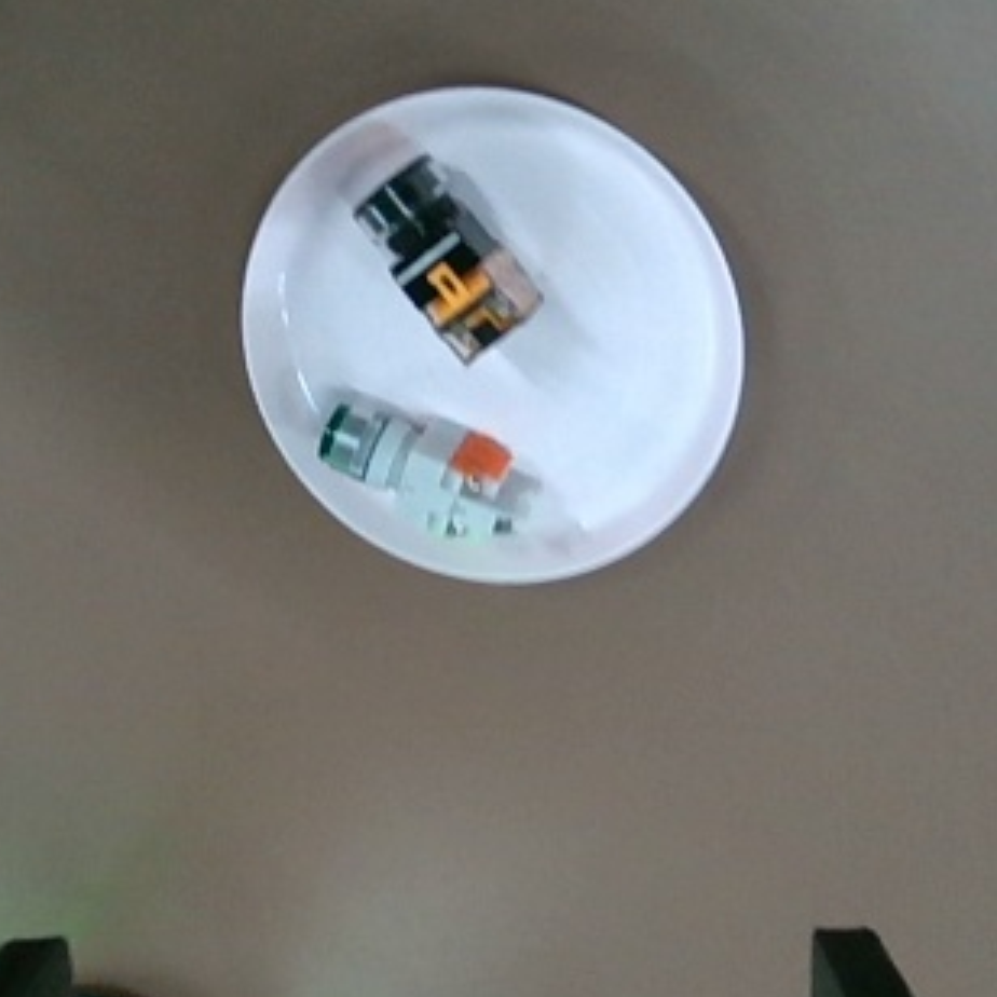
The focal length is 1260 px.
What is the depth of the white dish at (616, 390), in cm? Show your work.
Physical size ~ 18.1 cm
Opposite edges: (244, 335), (739, 335)
Size in pixels = 739 - 244 = 495 px
Depth = focal length * physical size / size in pixels = 1260 * 18.1 / 495 = 46.1 cm
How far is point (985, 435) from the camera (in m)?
0.445
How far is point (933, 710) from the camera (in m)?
0.493
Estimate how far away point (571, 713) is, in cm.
52.7
